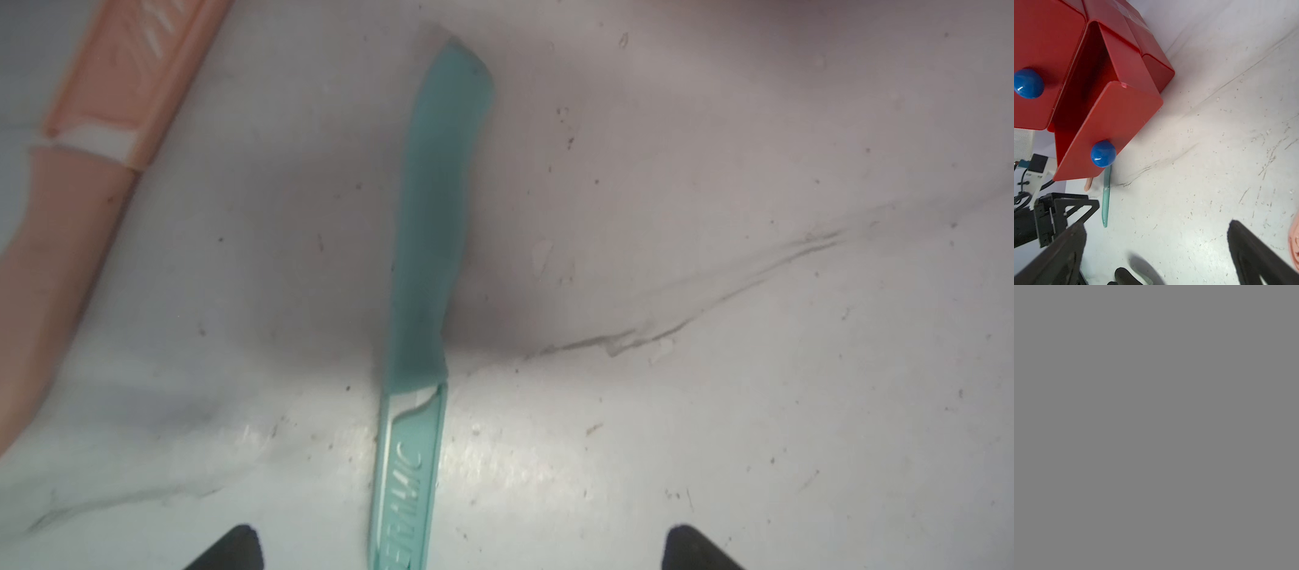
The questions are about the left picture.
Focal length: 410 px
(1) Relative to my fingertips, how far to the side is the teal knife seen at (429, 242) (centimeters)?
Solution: 1.1 cm to the left, more or less.
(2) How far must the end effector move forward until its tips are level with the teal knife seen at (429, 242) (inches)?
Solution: I'd say 2.0 in.
